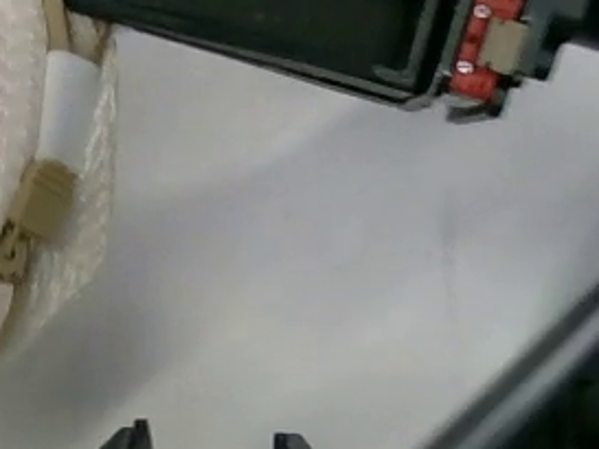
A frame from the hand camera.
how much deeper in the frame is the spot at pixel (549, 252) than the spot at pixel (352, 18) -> The spot at pixel (549, 252) is 0.265 m farther back.
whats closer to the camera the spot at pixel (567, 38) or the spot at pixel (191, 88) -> Looks like the spot at pixel (567, 38).
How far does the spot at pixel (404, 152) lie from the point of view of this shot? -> I'd say 0.425 m.
